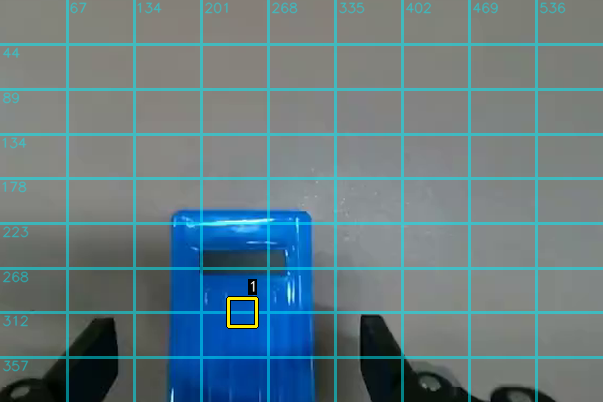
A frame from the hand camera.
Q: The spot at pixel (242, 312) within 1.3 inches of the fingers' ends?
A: Yes.
